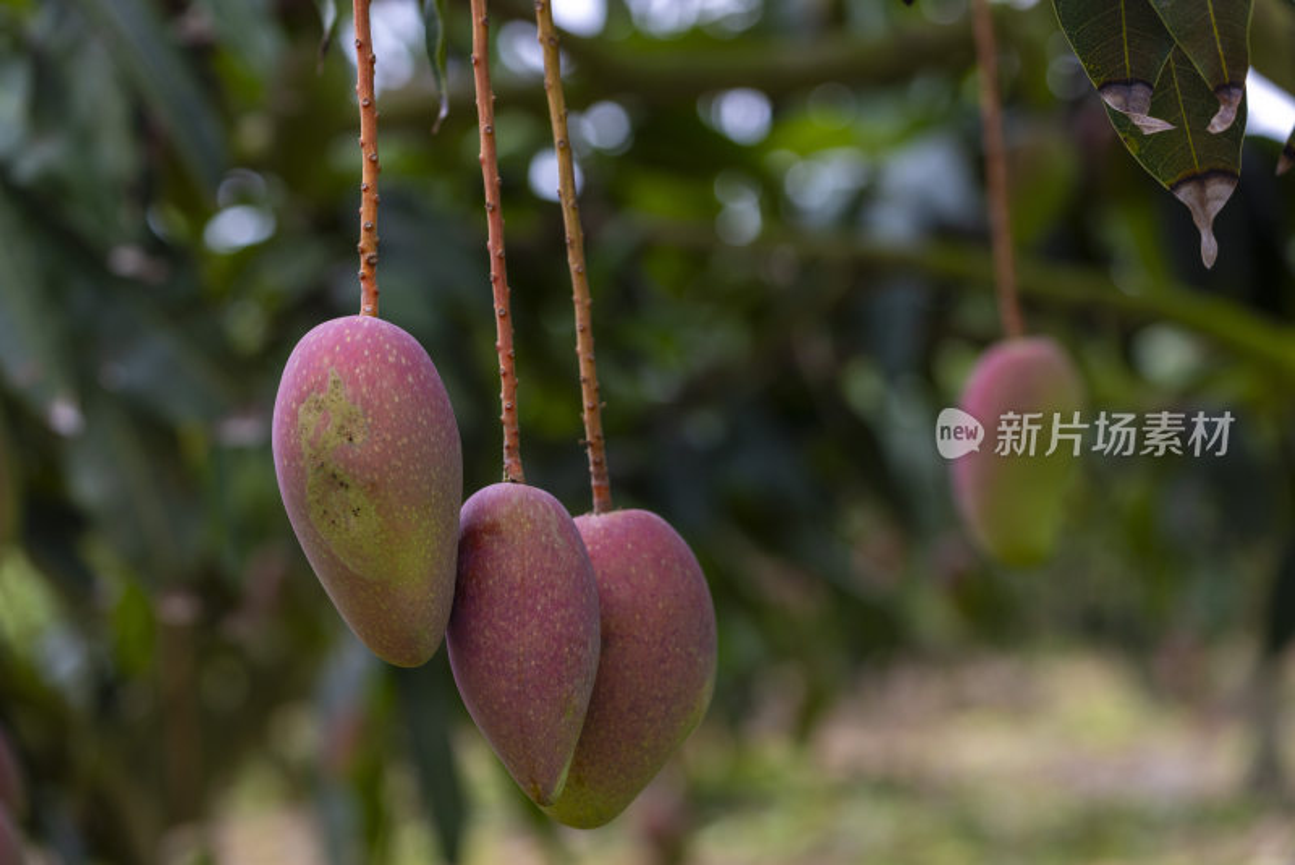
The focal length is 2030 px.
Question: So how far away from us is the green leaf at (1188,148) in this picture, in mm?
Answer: 689 mm

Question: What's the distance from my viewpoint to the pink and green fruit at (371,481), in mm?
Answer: 663 mm

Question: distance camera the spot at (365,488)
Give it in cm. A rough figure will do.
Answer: 66 cm

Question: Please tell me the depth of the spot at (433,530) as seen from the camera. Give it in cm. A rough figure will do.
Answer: 67 cm

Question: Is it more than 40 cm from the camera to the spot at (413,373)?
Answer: Yes

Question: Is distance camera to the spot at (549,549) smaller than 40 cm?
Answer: No

